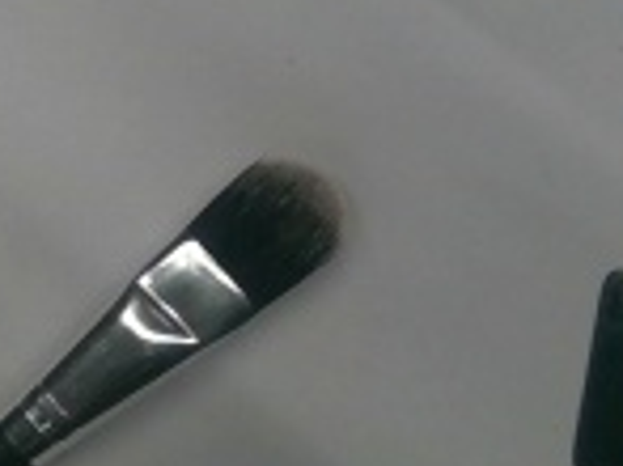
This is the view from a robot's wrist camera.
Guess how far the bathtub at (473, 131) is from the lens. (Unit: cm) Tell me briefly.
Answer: The camera can't see the bathtub from here.
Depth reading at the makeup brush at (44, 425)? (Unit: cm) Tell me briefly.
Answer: I'd say 14.8 centimetres.
